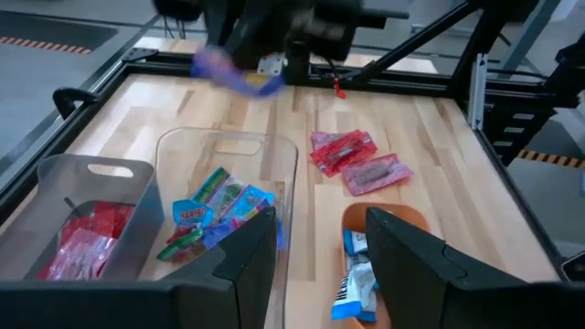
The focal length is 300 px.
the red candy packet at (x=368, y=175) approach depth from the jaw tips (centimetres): 34.4
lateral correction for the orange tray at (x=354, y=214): right
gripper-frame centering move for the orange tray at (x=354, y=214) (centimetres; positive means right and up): [6.3, -12.7]
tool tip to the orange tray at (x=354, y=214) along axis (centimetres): 23.2
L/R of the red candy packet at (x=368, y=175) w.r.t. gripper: right
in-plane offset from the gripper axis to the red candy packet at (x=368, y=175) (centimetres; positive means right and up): [10.6, -11.8]
